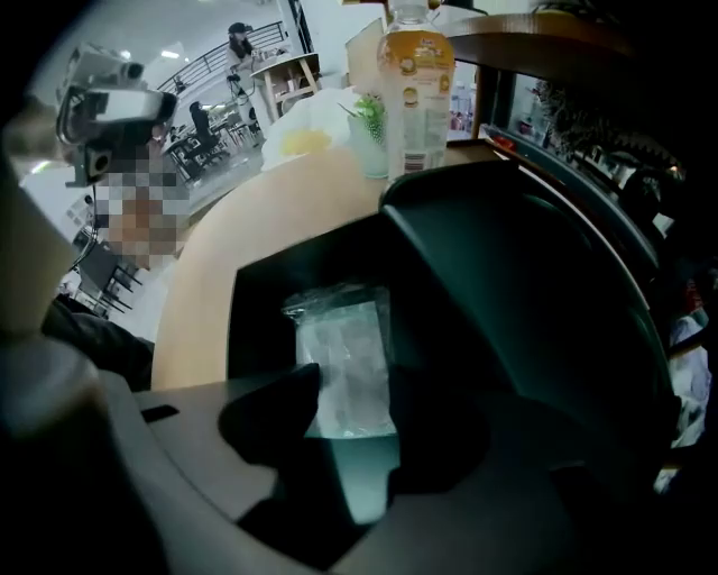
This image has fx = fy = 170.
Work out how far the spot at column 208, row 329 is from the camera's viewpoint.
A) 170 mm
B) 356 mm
A
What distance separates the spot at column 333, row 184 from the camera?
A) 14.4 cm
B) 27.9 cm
B
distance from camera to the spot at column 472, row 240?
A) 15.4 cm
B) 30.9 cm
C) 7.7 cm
C
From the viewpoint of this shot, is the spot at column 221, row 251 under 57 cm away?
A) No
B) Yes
B
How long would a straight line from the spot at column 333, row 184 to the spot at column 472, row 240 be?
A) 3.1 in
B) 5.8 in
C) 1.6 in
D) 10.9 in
D
